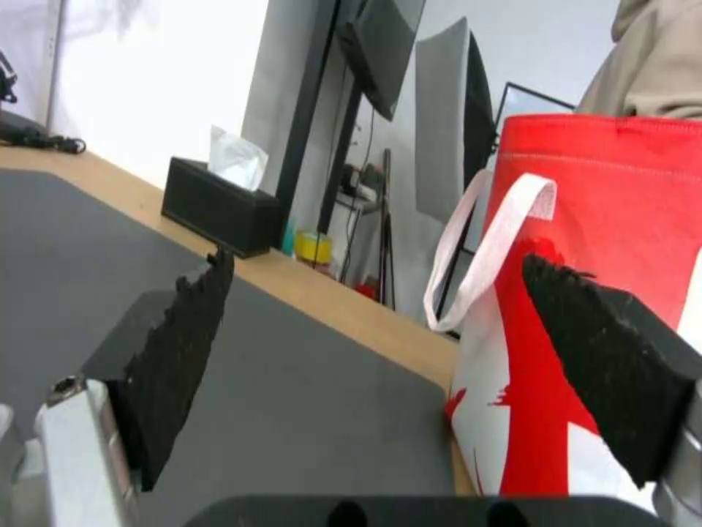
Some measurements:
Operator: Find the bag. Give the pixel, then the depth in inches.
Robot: (621, 219), 8.8 inches
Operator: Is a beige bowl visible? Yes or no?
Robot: No
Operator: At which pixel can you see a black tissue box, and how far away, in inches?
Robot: (219, 211), 28.0 inches
